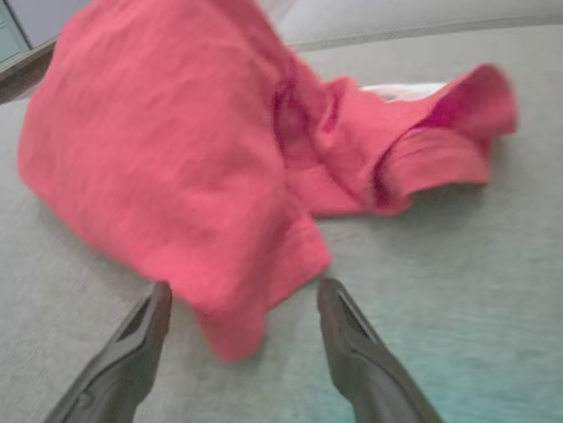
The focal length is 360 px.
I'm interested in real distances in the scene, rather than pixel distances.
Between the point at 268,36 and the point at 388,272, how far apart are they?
112mm

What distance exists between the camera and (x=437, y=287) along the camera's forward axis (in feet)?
0.429

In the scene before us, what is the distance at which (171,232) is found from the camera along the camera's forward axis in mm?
127

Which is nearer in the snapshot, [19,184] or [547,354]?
[547,354]

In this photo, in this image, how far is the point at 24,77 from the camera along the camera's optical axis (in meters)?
2.190

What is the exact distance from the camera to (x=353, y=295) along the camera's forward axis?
0.133 metres

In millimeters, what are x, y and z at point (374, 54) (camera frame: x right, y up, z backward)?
(72, 122, -314)

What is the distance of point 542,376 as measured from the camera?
105 millimetres

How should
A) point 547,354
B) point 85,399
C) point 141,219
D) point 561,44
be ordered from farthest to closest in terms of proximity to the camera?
point 561,44
point 141,219
point 547,354
point 85,399

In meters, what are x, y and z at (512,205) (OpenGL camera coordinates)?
(0.091, 0.002, -0.154)

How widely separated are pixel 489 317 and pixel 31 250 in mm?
219

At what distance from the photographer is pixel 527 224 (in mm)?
146

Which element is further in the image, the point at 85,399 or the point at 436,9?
the point at 436,9

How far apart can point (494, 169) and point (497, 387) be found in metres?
0.100

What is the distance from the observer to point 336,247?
0.497 feet

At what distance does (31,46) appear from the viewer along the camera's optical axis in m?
2.036

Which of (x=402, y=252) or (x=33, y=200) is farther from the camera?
(x=33, y=200)

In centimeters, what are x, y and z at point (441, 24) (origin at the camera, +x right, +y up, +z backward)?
(18.7, 21.7, -47.7)

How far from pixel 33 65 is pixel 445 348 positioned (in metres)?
2.895

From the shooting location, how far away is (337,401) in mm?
108

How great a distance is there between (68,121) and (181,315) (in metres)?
0.102

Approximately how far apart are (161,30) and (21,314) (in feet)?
0.467

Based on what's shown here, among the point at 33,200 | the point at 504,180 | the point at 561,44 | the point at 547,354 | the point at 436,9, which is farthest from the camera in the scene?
the point at 436,9
